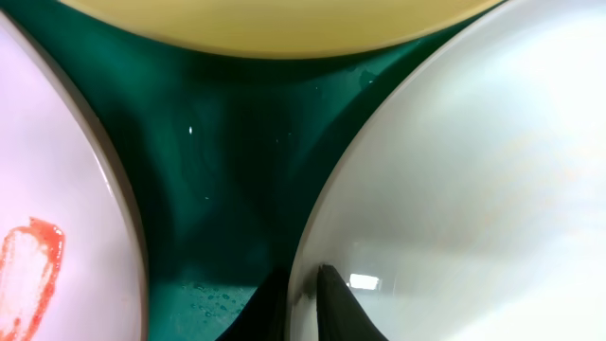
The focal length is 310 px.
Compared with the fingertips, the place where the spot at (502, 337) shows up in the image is lower.
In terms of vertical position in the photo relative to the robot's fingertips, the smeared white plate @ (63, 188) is further up.
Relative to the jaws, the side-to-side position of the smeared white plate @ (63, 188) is 6.5 centimetres left.
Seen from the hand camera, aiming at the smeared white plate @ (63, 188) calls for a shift up.
